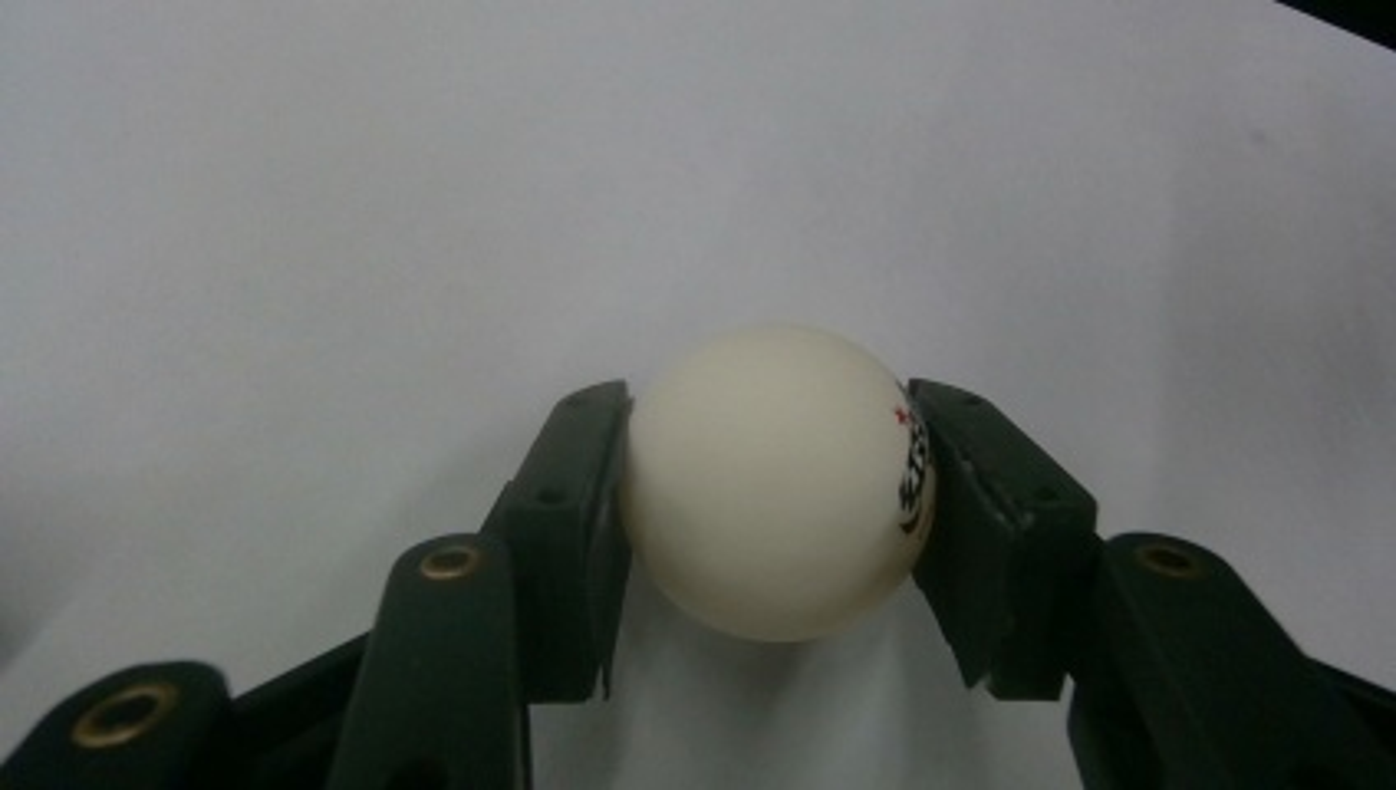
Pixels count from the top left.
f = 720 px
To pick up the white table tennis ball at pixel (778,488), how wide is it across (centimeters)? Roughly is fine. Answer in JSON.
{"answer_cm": 3}
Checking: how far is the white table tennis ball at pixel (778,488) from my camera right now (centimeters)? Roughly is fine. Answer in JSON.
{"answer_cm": 6}
